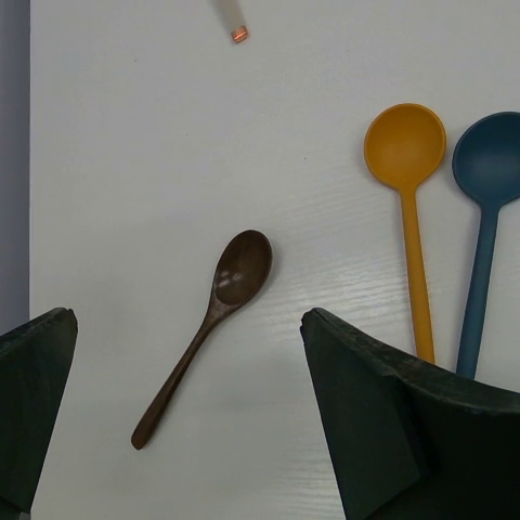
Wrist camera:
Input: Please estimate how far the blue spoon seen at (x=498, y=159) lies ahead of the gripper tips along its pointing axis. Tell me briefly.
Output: Approx. 9.4 centimetres.
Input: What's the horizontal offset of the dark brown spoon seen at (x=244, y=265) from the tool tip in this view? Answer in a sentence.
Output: My estimate is 3.1 centimetres right.
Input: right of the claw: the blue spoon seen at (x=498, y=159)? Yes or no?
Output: yes
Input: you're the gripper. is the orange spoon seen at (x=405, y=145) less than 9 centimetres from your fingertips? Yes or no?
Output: no
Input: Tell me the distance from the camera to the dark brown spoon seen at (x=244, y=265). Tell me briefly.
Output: About 25.4 centimetres from the camera.
